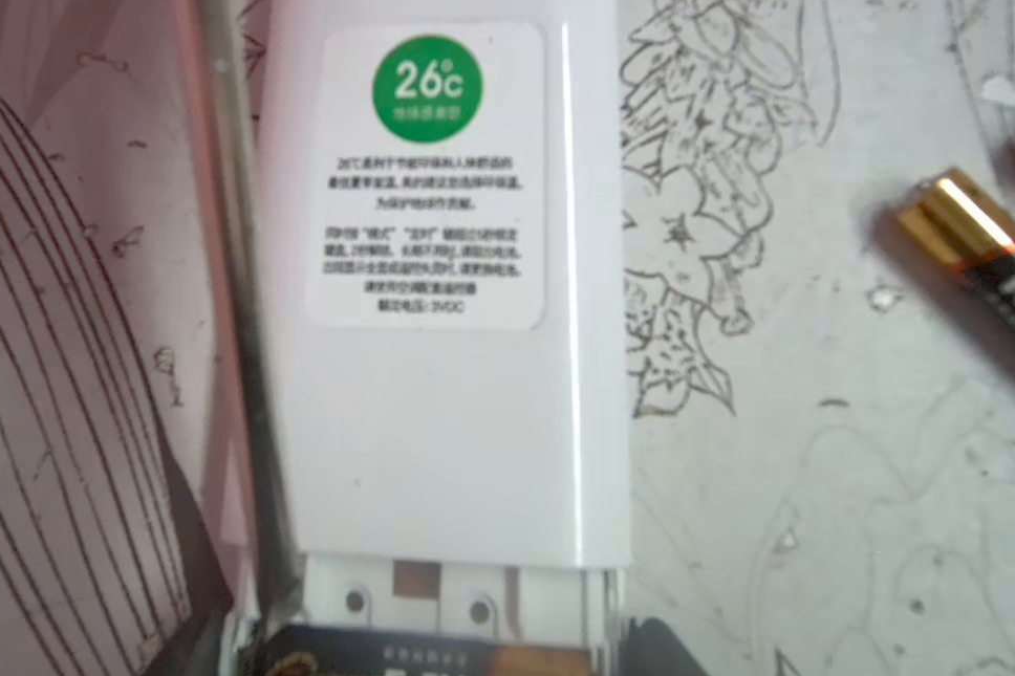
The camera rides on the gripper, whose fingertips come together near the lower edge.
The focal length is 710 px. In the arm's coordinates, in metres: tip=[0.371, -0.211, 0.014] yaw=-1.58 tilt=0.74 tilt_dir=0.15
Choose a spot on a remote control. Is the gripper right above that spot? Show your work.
Remote control: at (436, 430)
Spot straight below the gripper: (415, 668)
Gap right in the picture ≈ 0.005 m
Gap up in the picture ≈ 0.029 m
Picture right, in the arm's axes = (cos(yaw), sin(yaw)) = (cos(-1.58), sin(-1.58)) = (-0.009, -1.000)
Picture up, in the arm's axes = (-sin(yaw), cos(yaw)) = (1.000, -0.009)
Move = gap right × picture right + gap up × picture up = 0.005 × (-0.009, -1.000) + 0.029 × (1.000, -0.009) = (0.029, -0.005) m
Target = tip + move = (0.371, -0.211) + (0.029, -0.005) = (0.400, -0.216) m
Distance to move = √(0.029² + (-0.005)²) = 0.029 m
Lined up (within 0.02 m)? 0.029 ≥ 0.02, so no
